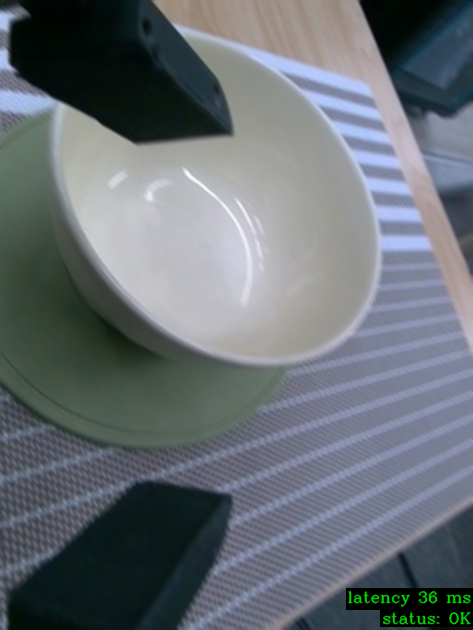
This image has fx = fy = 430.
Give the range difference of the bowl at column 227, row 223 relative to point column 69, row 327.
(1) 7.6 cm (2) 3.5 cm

2

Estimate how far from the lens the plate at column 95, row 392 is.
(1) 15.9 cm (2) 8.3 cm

1

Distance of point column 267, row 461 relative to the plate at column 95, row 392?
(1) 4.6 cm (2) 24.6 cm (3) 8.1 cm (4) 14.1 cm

3

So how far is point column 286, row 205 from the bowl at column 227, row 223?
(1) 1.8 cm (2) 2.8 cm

2

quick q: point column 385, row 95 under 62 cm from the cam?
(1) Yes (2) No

1

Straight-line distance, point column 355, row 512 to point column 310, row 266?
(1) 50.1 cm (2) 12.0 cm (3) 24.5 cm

2

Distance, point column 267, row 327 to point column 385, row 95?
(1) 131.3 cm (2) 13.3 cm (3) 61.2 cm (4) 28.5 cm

4

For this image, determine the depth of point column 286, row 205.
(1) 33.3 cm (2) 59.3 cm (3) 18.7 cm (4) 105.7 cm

3

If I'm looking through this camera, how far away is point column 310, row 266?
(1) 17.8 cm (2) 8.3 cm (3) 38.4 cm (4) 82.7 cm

1

